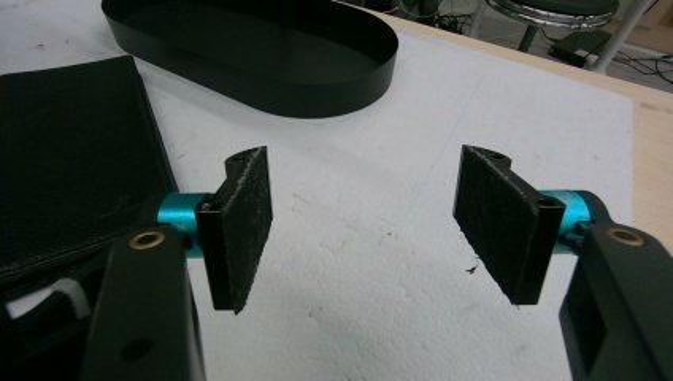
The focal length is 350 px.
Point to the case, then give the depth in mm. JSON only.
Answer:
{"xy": [72, 143], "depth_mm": 205}

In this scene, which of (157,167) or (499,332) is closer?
(499,332)

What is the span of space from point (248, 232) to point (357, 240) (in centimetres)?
10.7

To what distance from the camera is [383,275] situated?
0.178m

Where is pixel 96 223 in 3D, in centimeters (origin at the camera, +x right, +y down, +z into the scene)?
(-11.8, 1.6, 16.8)

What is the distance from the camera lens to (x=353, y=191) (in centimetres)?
21.6

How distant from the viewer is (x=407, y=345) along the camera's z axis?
0.507 ft

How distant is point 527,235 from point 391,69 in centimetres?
22.7

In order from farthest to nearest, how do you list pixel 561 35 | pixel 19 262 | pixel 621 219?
pixel 561 35, pixel 621 219, pixel 19 262

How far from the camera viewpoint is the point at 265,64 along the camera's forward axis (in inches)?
12.41

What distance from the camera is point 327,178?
0.222 m

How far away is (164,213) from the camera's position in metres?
0.082

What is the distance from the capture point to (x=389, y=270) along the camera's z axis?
0.590ft

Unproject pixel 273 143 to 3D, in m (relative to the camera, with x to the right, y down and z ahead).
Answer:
(-0.044, -0.033, 0.243)

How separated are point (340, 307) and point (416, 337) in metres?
0.037

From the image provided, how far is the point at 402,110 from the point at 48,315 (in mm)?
255

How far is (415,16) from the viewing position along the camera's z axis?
5.073 feet

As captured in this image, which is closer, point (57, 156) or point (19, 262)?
point (19, 262)
